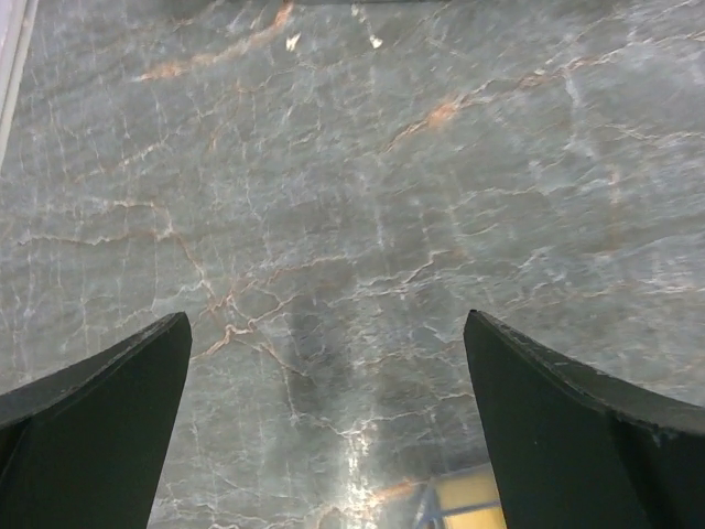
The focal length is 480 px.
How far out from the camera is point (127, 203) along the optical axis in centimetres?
26.4

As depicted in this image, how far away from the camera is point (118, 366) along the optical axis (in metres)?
0.098

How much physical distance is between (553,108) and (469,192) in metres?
0.057

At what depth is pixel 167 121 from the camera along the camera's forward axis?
0.888 feet

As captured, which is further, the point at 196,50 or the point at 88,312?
the point at 196,50

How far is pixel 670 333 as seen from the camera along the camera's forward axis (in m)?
0.201

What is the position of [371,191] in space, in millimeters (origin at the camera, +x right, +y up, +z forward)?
(9, 36, 239)

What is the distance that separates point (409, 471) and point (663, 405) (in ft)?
0.474

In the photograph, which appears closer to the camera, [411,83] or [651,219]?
[651,219]

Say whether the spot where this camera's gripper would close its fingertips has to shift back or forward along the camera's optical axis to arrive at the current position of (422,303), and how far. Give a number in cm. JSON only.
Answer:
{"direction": "forward", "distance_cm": 7.3}

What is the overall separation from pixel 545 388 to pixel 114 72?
0.987 ft

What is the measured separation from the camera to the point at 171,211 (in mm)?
257

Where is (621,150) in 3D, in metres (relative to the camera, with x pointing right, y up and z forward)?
(0.123, 0.052, 0.221)

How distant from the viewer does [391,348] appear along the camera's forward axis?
0.220 metres

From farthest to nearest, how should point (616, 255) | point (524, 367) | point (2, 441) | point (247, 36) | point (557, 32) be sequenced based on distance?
point (247, 36) → point (557, 32) → point (616, 255) → point (524, 367) → point (2, 441)

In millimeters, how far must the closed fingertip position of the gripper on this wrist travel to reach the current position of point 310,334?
82

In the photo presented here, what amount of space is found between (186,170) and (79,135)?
7.9cm

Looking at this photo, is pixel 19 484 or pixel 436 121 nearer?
pixel 19 484

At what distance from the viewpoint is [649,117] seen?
0.222 meters

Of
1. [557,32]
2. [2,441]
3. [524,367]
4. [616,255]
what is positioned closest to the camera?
[2,441]

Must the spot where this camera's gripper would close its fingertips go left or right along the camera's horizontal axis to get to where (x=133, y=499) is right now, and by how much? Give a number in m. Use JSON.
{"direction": "left", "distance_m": 0.041}

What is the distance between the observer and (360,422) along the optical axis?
21.5cm

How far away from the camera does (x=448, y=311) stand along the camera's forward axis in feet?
0.720

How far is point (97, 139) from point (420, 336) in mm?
220

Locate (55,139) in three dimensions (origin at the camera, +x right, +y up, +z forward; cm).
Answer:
(-18.2, 7.6, 28.3)

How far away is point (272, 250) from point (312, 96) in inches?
3.42

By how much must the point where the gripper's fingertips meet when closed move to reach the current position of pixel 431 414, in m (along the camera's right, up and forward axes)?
(0.042, -0.047, 0.062)
